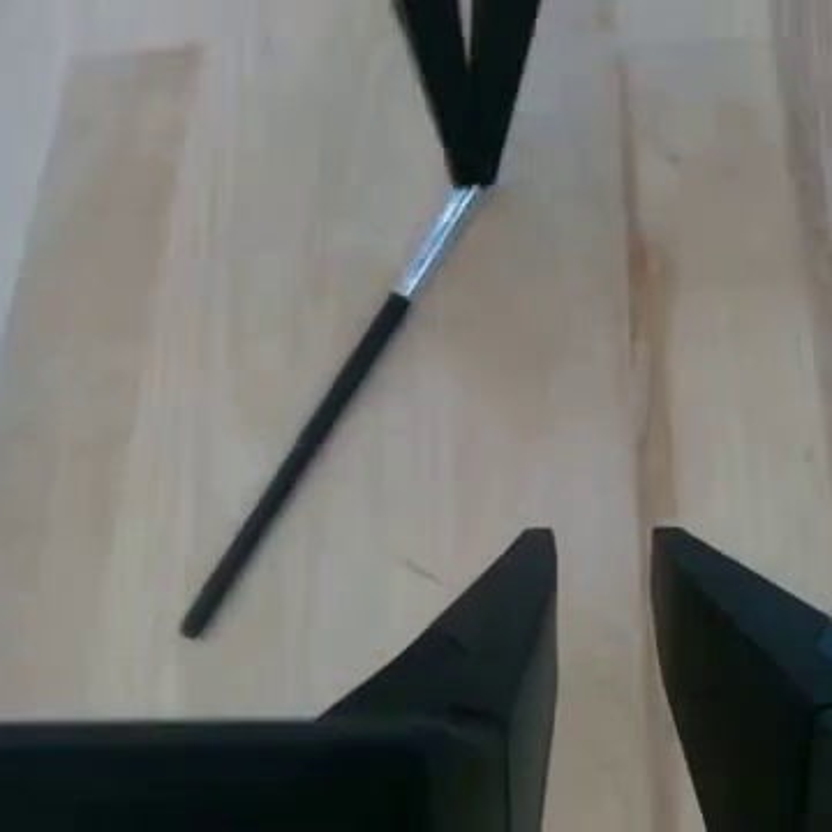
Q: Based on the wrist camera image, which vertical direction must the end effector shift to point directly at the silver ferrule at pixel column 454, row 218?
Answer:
up
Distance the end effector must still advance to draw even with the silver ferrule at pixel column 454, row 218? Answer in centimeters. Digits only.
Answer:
13.6
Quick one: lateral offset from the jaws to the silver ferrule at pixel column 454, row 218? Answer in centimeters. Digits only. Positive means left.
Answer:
3.1
